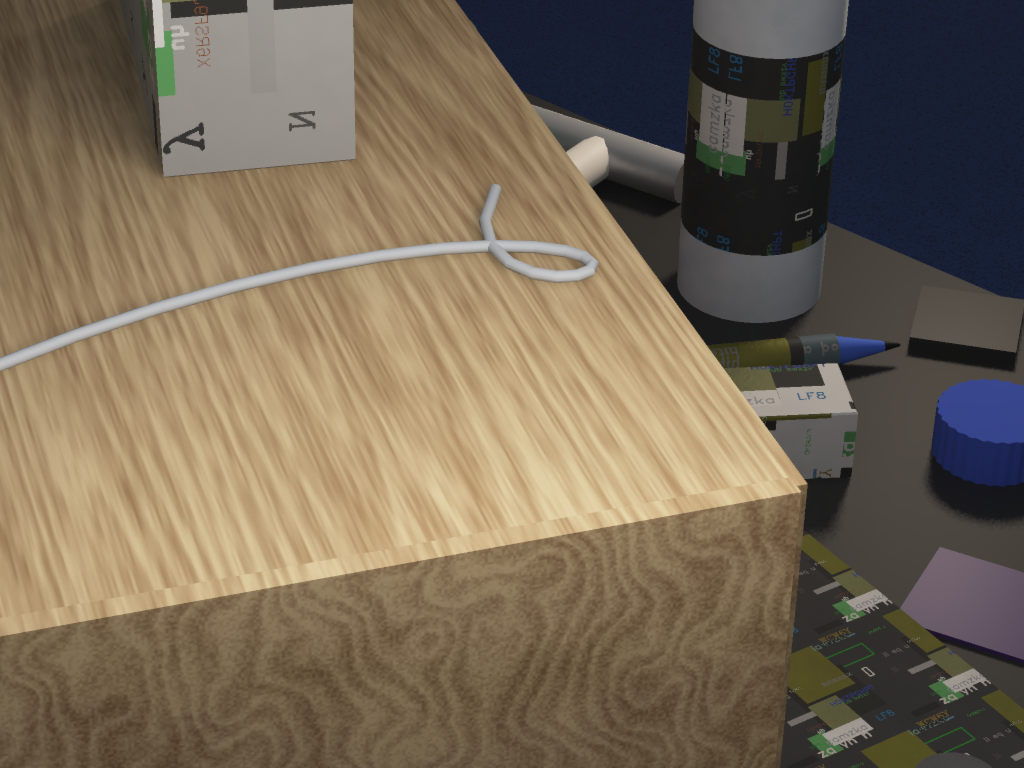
i need the depth for the point at <433, 226>
Roughly is fine. Answer: around 801 millimeters
Does the point at <783, 54> appear closer to the camera than the point at <662, 326> in this picture? Answer: no
Say how much deeper the point at <470, 5> sits than the point at <134, 319>. Roughly is fine. Answer: around 2550 millimeters
